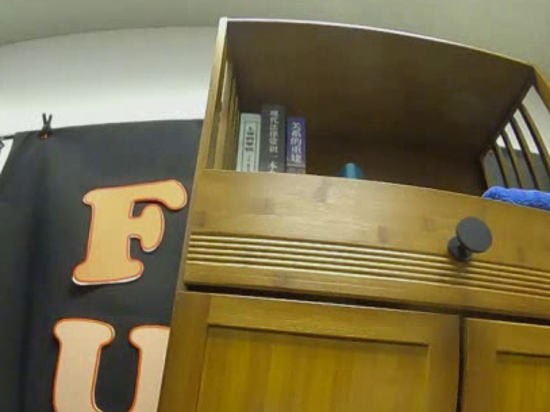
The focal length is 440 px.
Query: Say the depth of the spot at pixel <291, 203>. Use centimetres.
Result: 48.0 cm.
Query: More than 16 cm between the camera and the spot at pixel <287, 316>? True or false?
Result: True.
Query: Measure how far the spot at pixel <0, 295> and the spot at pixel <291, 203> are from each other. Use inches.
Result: 37.4 in.
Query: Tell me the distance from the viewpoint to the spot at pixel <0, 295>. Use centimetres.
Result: 98.8 cm.
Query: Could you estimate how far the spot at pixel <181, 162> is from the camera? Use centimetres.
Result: 128.6 cm.
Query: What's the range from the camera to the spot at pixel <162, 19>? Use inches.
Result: 73.6 in.
